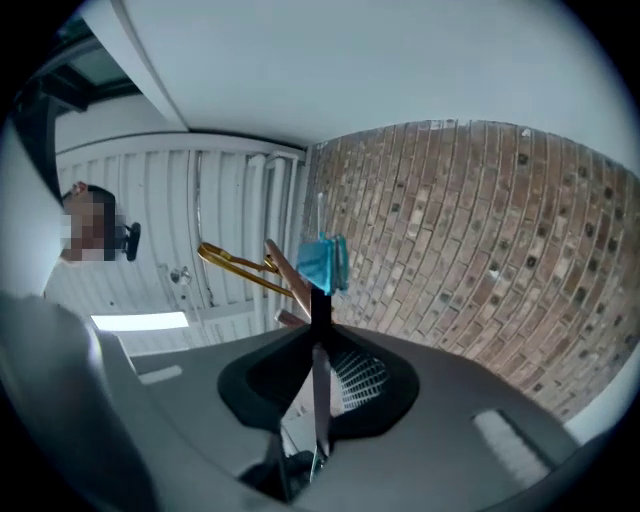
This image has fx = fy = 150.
I want the one farther from the camera, the spot at (235, 196) or the spot at (306, 392).
The spot at (306, 392).

The spot at (362, 252) or the spot at (269, 317): which one is nearer the camera?
The spot at (362, 252).

How much more distant than the spot at (390, 132) is the spot at (192, 205)? No need to be exact.
50 cm.

What's the distance to the spot at (272, 191) from the camera position? No need to be exact.
113 cm.

Please give distance of the spot at (362, 252) from the spot at (235, 196). No need to be exact.
128 cm.

How far apart are the spot at (269, 317) and the spot at (272, 191) in real space, point to point? No need to be exact.
137 cm.

